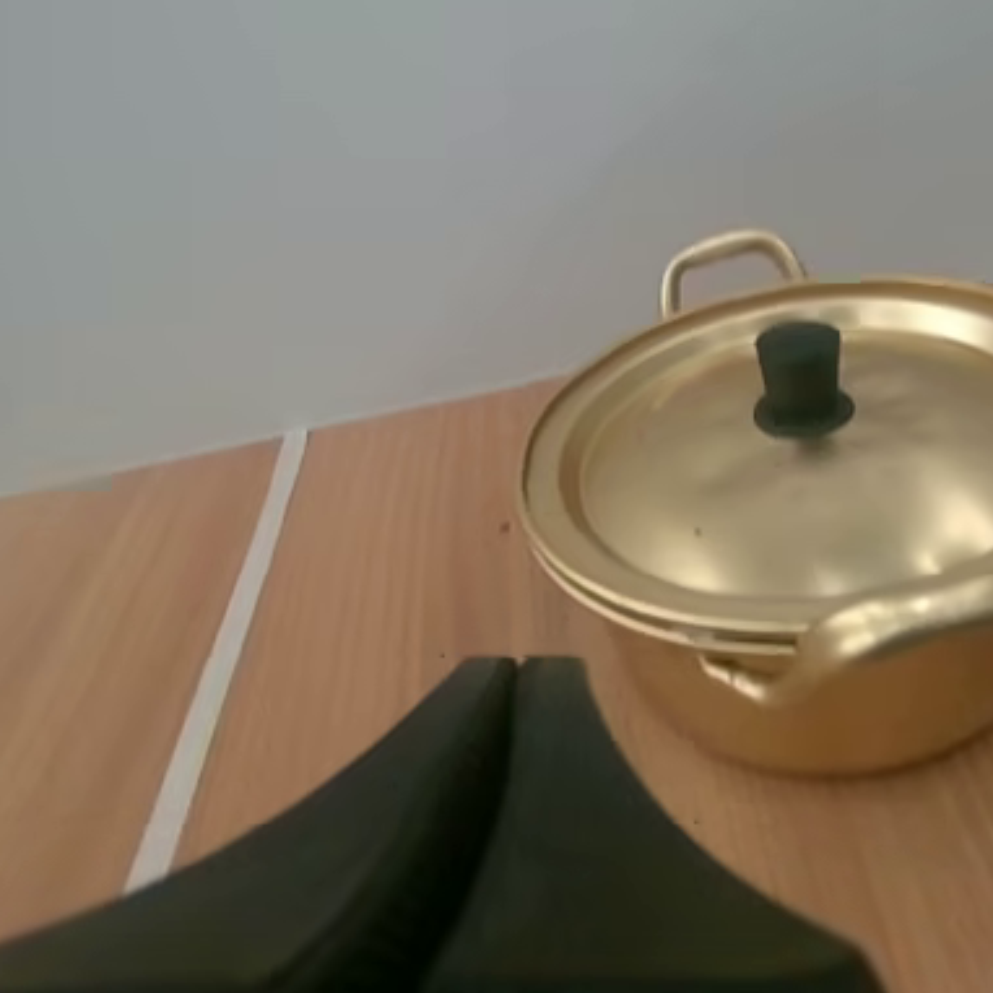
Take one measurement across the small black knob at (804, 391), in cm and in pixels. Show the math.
Real size: about 3.1 cm
Edges: (804, 321), (804, 438)
Size in pixels = 438 - 321 = 117 px
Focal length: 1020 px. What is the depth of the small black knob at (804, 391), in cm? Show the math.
Depth = focal length * real size / size in pixels = 1020 * 3.1 / 117 = 27.0 cm
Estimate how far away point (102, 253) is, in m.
0.440
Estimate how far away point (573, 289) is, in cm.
47.3
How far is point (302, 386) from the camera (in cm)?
48.5
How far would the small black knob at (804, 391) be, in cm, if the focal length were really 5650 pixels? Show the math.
Depth = focal length * real size / size in pixels = 5650 * 3.1 / 117 = 149.7 cm
